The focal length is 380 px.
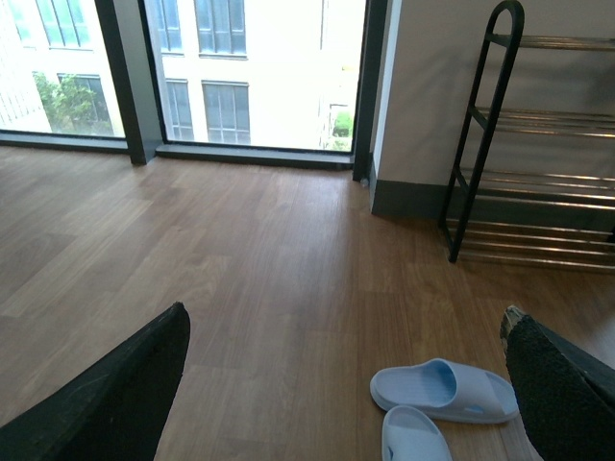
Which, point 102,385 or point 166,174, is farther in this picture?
point 166,174

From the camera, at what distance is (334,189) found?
4.245 ft

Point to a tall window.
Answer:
[260, 72]

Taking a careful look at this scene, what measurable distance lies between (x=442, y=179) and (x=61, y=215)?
3.675 feet

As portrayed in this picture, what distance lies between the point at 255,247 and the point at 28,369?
0.526 metres

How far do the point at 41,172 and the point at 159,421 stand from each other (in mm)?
1638

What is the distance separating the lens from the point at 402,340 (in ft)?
2.419

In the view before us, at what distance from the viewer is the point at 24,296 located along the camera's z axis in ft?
2.725

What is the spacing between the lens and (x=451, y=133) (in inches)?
39.61

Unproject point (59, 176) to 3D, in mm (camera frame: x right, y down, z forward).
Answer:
(-896, -215, 1374)

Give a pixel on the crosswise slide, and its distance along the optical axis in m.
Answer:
(444,389), 0.626 m

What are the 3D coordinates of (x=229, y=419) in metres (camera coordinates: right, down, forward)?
(-0.123, 0.289, 0.600)

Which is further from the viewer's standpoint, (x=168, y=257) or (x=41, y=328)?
(x=168, y=257)

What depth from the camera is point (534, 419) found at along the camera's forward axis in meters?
0.086

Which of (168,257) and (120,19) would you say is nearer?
(168,257)

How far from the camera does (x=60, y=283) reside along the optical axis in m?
0.869

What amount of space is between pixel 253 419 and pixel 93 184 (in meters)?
1.073

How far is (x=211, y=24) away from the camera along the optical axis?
1.455 meters

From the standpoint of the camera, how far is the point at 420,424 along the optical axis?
1.898 ft
